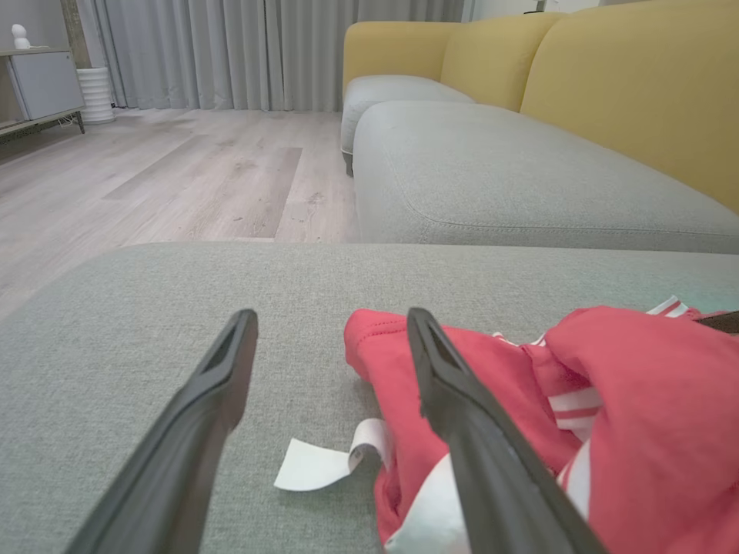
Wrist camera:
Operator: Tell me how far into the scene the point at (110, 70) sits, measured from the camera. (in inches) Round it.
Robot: The camera is 119 inches from the point at (110, 70).
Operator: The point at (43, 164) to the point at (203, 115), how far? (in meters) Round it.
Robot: Roughly 1.50 meters in a straight line.
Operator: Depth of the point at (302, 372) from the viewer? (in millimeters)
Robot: 209 millimeters, roughly.
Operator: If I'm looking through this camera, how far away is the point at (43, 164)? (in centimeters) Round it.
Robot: I'd say 173 centimeters.
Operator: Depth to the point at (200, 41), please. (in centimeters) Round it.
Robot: The point at (200, 41) sits about 303 centimeters away.
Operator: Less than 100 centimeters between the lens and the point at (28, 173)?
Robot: no
